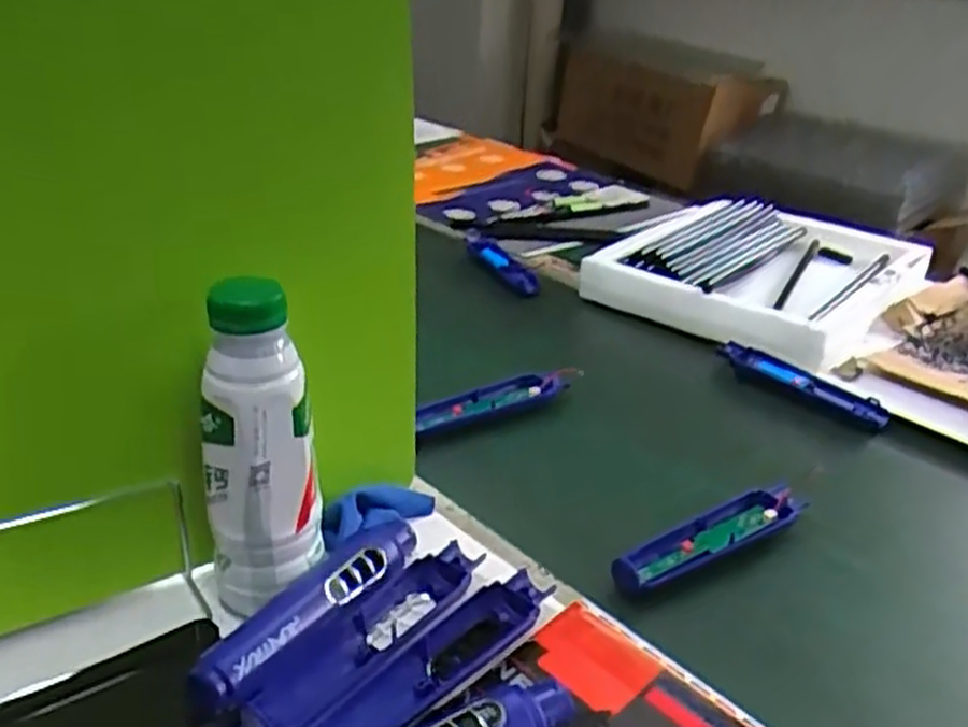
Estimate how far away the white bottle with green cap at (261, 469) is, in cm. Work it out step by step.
Opposite edges: (235, 278), (272, 598)
Actual size ≈ 17.9 cm
Apparent size = √((272 − 235)² + (598 − 278)²) = 322 px
Focal length ≈ 850 px
Depth = focal length × actual size / apparent size = 850 × 17.9 / 322 = 47.3 cm
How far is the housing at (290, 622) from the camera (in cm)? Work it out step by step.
Opposite edges: (190, 713), (408, 523)
Actual size ≈ 16.6 cm
Apparent size = √((408 − 190)² + (713 − 523)²) = 289 px
Depth = focal length × actual size / apparent size = 850 × 16.6 / 289 = 48.8 cm
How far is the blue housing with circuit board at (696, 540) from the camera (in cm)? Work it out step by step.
Opposite edges: (614, 584), (794, 497)
Actual size ≈ 13.9 cm
Apparent size = √((794 − 614)² + (584 − 497)²) = 200 px
Depth = focal length × actual size / apparent size = 850 × 13.9 / 200 = 59.1 cm
